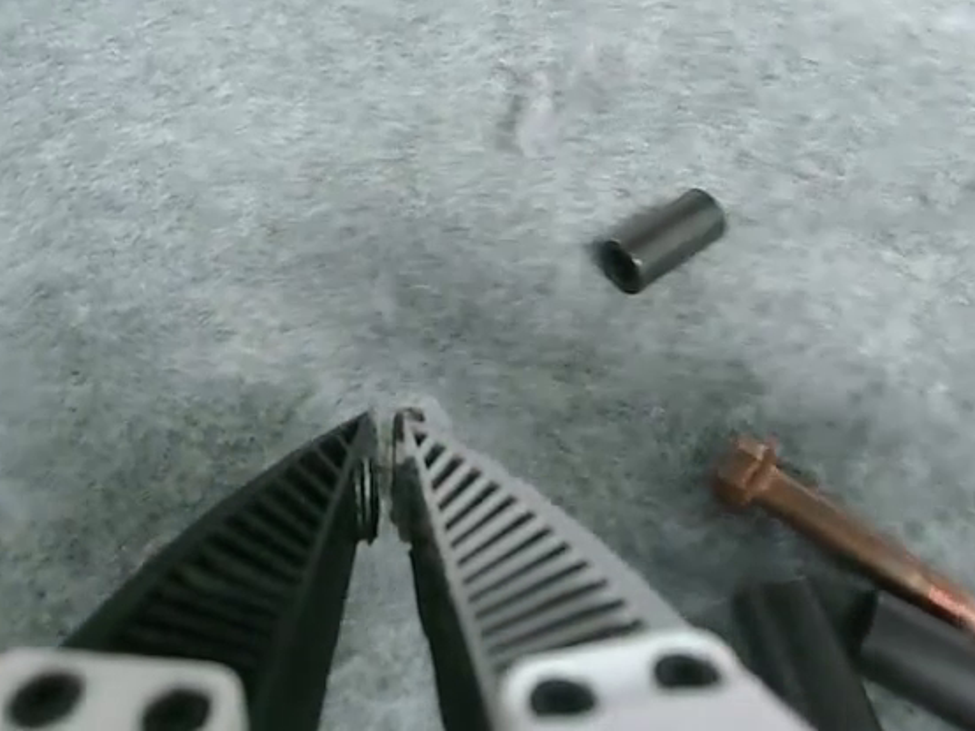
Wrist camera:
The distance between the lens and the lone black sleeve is 0.227 m.
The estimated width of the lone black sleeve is 0.019 m.
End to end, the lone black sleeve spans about 0.038 m.
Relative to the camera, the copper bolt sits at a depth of 0.179 m.
